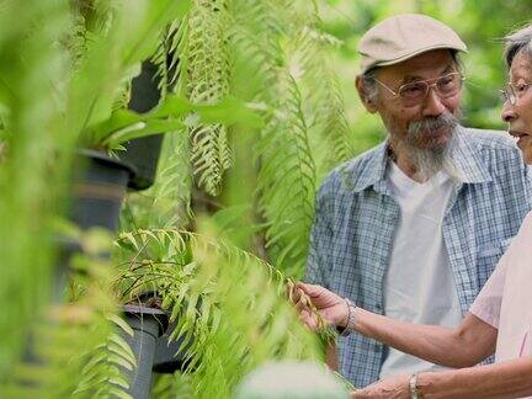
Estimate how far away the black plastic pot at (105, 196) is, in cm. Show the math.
Edge pixels: (108, 156), (85, 230)
Actual size ≈ 9.3 cm
Apparent size = √((108 - 85)² + (230 - 156)²) = 77 px
Focal length ≈ 1460 px
Distance from the camera = focal length × actual size / apparent size = 1460 × 9.3 / 77 = 176.3 cm
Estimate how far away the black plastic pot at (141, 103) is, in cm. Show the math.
Edge pixels: (154, 63), (135, 190)
Actual size ≈ 32.5 cm
Apparent size = √((154 - 135)² + (190 - 63)²) = 128 px
Distance from the camera = focal length × actual size / apparent size = 1460 × 32.5 / 128 = 370.7 cm
